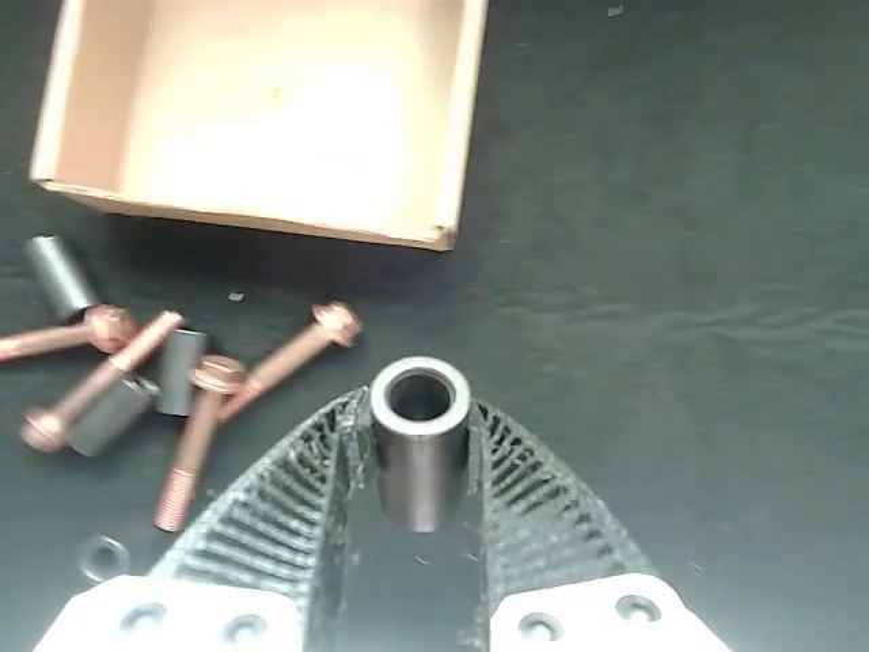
Give me the depth of the grey sleeve at pixel (418, 469). Give it in cm.
Answer:
12.1 cm
I need the width of the grey sleeve at pixel (418, 469). Give it in cm.
Answer:
1.8 cm
